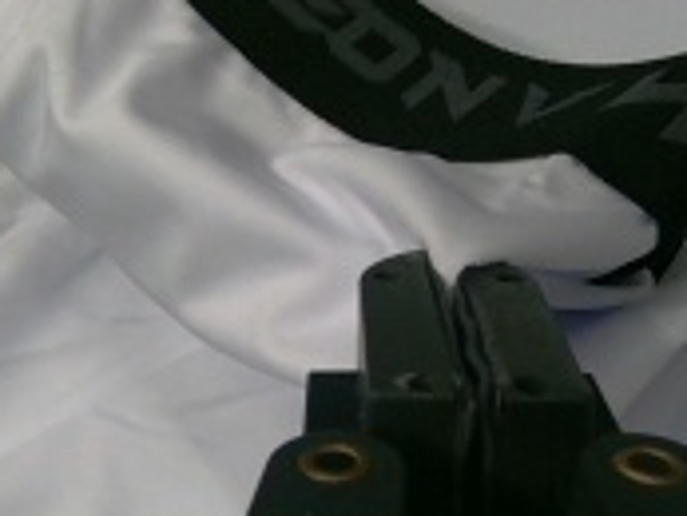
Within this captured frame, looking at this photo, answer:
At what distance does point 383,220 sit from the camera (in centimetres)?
13.1

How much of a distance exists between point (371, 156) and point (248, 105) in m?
0.032

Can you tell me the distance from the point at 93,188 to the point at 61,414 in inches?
3.44

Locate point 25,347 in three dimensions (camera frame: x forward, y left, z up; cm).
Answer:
(23.3, 8.5, -2.4)

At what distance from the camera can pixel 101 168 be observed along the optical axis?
15.3 centimetres

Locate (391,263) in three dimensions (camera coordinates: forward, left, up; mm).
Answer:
(111, -6, -1)

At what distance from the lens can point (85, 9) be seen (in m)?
0.163

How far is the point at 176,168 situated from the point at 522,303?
74 millimetres

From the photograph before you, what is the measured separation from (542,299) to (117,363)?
0.153 m

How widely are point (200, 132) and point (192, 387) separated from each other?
79 millimetres

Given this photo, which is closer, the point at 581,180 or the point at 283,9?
the point at 581,180

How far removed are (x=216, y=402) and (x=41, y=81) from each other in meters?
0.084

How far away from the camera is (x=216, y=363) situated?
21.0cm

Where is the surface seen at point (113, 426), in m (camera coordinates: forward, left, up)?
(0.213, 0.057, -0.042)

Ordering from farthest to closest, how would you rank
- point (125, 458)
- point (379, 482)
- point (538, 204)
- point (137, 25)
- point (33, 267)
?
point (33, 267)
point (125, 458)
point (137, 25)
point (538, 204)
point (379, 482)

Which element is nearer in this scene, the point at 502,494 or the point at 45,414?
the point at 502,494

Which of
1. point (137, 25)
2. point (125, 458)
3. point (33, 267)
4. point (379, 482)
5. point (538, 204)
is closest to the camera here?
point (379, 482)

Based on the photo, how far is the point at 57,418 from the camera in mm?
222

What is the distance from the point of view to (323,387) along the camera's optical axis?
0.301 feet

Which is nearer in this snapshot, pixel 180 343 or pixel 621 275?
pixel 621 275

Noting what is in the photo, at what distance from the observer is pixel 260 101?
0.159 m

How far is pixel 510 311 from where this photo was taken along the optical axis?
0.092 m

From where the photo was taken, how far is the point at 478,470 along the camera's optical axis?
0.080 metres
